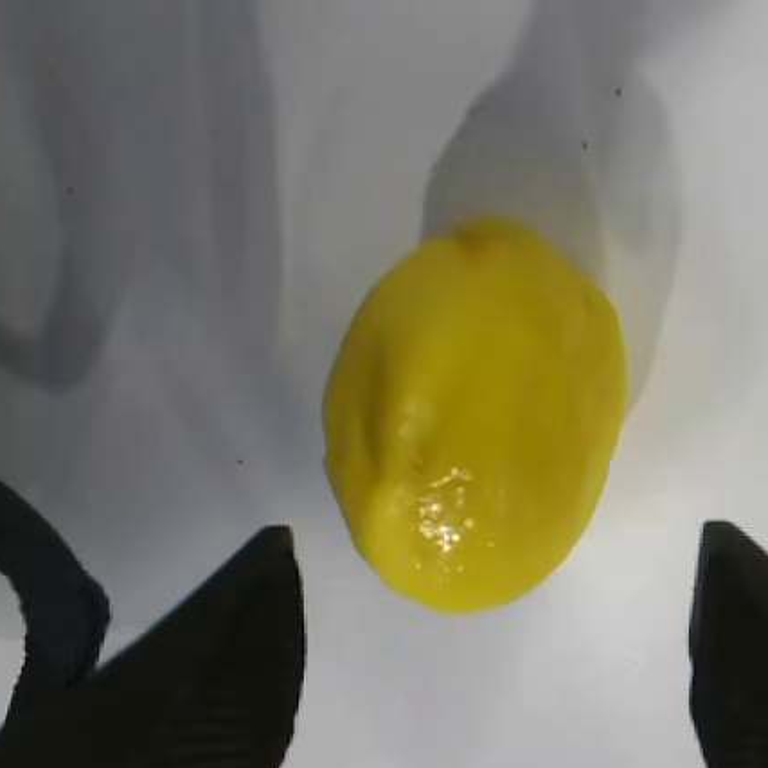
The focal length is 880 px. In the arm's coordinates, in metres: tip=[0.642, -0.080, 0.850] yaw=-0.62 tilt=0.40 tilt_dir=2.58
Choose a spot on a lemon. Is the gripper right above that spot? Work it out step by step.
Lemon: at (473, 412)
Going straight down, the gripper lands at: (548, 493)
Gap right in the image ~ -0.012 m
Gap up in the image ~ 0.013 m
Image right, in the arm's axes = (cos(yaw), sin(yaw)) = (cos(-0.62), sin(-0.62)) = (0.814, -0.581)
Image up, in the arm's axes = (-sin(yaw), cos(yaw)) = (0.581, 0.814)
Move = gap right * image right + gap up * image up = -0.012 * (0.814, -0.581) + 0.013 * (0.581, 0.814) = (-0.002, 0.018) m
New position = tip + move = (0.642, -0.080) + (-0.002, 0.018) = (0.640, -0.062) m
Distance to move = sqrt((-0.002)**2 + 0.018**2) = 0.018 m
Lined up (within 0.02 m)? 0.018 < 0.02, so yes
